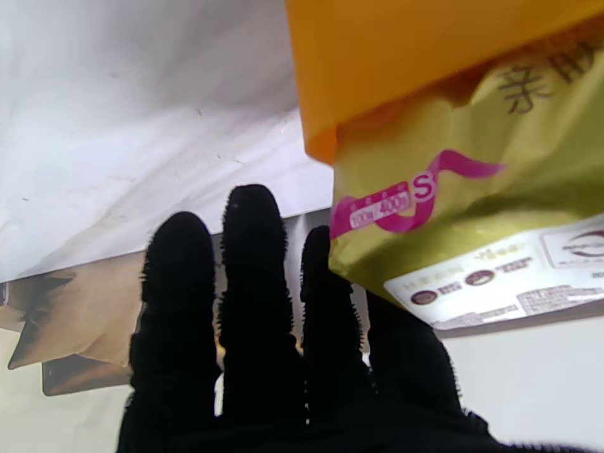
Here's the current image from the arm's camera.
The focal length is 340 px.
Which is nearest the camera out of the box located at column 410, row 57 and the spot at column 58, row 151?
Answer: The box located at column 410, row 57
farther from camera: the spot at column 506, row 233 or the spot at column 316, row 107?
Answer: The spot at column 316, row 107
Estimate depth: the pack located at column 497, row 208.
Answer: 6.5 centimeters
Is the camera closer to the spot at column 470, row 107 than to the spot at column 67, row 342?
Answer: Yes
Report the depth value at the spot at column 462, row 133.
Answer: 7.1 centimeters
